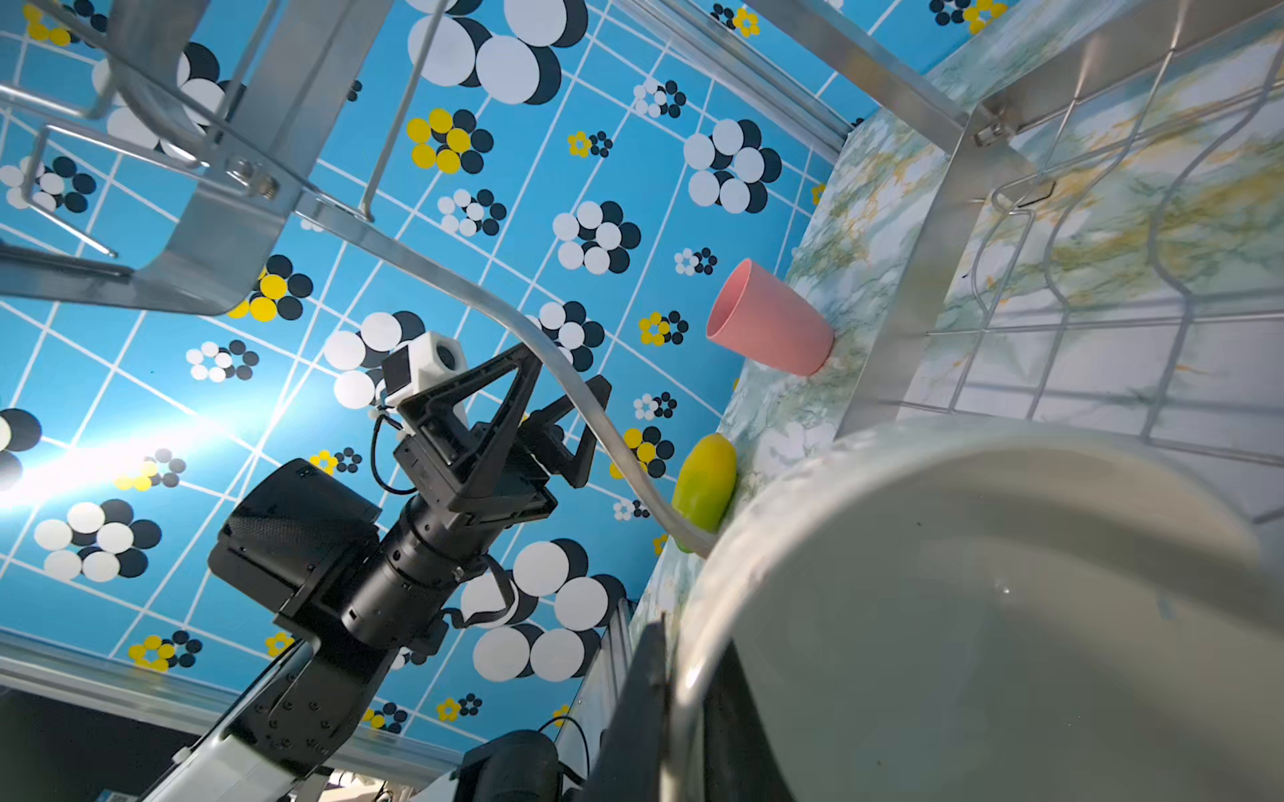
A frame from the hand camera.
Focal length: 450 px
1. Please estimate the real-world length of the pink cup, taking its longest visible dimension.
around 0.122 metres
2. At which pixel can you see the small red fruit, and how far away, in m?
not in frame
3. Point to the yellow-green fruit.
x=707, y=479
